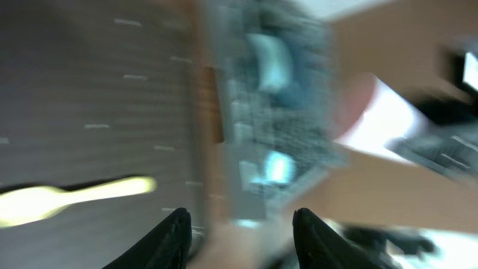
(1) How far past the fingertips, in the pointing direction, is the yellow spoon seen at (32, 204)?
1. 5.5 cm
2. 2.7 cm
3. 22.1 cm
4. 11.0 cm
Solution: 4.
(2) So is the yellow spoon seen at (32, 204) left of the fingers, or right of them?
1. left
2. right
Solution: 1.
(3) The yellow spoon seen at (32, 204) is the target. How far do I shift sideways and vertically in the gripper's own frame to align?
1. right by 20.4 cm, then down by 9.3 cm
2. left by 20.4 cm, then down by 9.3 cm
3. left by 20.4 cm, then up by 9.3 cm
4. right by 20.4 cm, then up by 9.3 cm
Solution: 2.
